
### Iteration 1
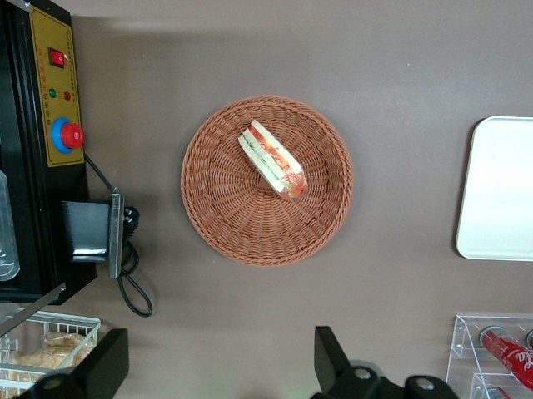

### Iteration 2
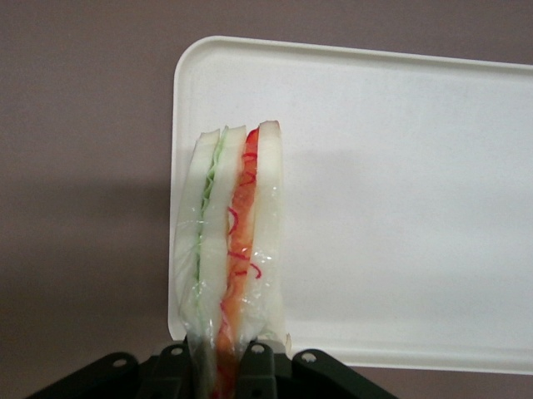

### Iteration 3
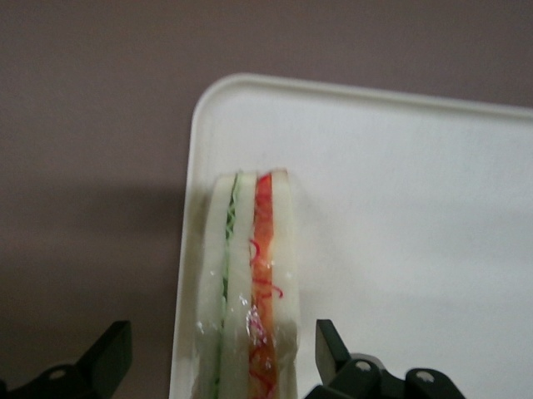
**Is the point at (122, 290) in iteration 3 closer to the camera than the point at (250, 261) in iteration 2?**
No.

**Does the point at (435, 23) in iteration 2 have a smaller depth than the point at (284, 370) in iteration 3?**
No.

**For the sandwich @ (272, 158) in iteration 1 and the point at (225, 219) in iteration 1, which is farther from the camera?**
The point at (225, 219) in iteration 1.

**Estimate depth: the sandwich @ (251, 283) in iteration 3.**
About 16.5 centimetres.

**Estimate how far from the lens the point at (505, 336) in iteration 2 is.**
About 30.0 centimetres.

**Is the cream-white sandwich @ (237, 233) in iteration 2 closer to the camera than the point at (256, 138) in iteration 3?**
Yes.

